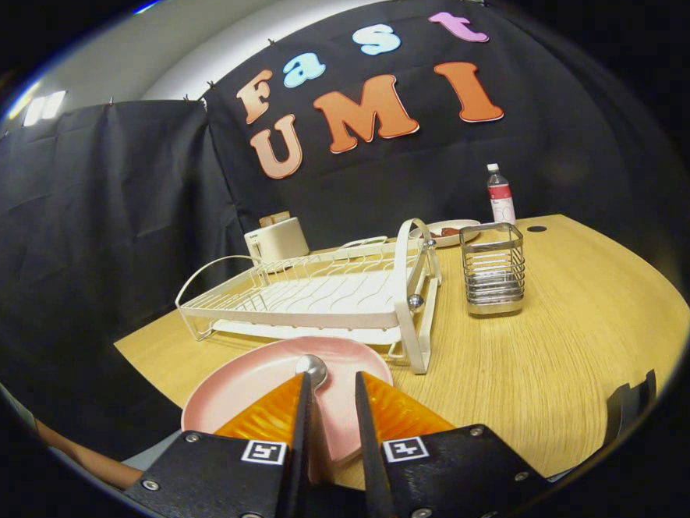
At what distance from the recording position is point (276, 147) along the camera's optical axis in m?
0.966

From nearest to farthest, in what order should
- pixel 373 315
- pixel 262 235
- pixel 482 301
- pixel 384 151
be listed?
pixel 373 315 < pixel 482 301 < pixel 262 235 < pixel 384 151

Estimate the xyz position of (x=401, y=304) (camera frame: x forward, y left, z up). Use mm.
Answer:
(187, -43, -39)

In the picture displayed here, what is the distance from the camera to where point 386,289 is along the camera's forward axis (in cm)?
41.2

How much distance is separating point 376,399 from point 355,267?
49.6cm

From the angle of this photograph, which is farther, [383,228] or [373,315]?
[383,228]

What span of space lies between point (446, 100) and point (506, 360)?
85.9cm

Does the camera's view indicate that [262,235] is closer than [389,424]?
No

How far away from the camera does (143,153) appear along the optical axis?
31.78 inches

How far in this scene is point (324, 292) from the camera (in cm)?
46.8

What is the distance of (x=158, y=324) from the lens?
536 millimetres

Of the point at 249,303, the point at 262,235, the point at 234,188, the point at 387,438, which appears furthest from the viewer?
the point at 234,188

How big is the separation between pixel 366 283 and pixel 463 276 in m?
0.174

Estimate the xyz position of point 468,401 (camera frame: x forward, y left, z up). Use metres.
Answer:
(0.156, -0.102, -0.128)

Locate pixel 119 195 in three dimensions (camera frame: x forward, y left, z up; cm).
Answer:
(73.1, 94.2, 33.2)

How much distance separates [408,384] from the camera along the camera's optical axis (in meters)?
0.199

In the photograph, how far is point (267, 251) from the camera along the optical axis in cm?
73.2

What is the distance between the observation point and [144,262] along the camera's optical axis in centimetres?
81.9

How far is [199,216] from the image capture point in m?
1.028

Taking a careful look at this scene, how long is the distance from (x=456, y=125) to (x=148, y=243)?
4.147 feet

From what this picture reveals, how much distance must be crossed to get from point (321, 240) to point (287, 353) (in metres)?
0.797

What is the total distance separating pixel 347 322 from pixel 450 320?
0.149 m

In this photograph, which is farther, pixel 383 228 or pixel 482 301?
pixel 383 228
